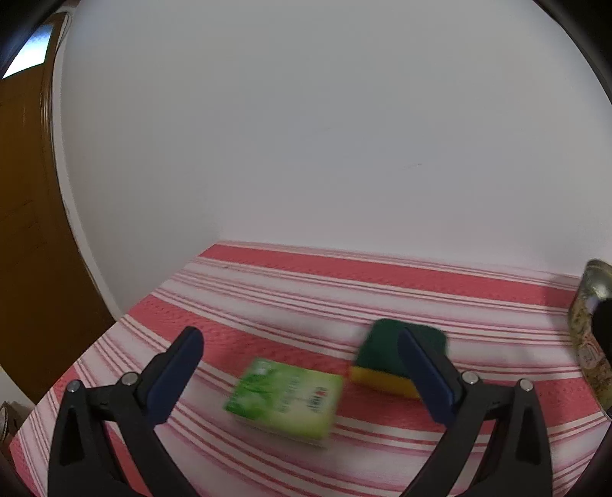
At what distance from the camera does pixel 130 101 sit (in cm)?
39.2

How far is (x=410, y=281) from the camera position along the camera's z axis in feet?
1.096

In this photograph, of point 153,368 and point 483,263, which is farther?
point 483,263

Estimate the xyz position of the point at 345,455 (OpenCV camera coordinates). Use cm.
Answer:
(3.7, 16.4, 14.5)

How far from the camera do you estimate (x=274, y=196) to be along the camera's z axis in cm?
40.5

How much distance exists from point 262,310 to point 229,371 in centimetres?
10.9

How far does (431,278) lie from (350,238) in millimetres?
154

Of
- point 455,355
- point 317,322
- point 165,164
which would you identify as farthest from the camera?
point 165,164

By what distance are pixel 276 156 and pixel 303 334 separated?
11.10 inches

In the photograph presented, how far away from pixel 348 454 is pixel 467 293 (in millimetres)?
280

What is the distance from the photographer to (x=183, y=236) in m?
0.541

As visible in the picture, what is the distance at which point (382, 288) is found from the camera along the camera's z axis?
0.333m

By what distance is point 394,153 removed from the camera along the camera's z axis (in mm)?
301

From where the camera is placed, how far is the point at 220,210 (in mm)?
460

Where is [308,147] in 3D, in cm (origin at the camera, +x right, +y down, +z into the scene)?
(1.1, -17.8, 34.1)

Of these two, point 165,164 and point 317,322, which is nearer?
point 317,322

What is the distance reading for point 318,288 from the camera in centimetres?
35.4
